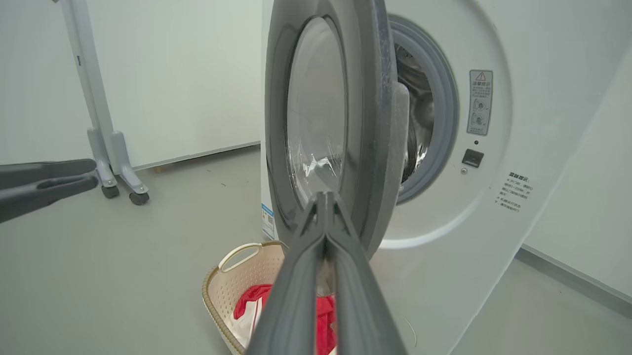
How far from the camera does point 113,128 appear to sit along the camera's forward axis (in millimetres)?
889

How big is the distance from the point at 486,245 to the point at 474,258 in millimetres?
28

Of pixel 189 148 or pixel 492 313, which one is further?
pixel 189 148

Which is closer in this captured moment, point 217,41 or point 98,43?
point 98,43

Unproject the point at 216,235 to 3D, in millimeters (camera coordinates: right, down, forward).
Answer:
(-344, 137, 846)

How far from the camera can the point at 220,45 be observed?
1038 mm

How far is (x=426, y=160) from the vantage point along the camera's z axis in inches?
14.87

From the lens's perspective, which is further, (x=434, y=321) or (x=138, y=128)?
(x=138, y=128)

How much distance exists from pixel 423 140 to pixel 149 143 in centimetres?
106.1

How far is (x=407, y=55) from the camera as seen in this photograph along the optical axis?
1.112ft

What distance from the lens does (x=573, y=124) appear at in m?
0.25

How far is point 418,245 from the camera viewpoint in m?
0.41

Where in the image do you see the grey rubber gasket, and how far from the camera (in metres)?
(447, 98), 0.331 metres

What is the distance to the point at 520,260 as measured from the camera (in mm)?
847

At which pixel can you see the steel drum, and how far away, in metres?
(419, 119), 0.363 metres

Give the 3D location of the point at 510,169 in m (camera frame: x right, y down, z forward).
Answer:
(0.246, -0.034, 0.293)

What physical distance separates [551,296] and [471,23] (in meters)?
0.86

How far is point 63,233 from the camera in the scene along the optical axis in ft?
2.40

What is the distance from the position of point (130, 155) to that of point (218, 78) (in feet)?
1.62
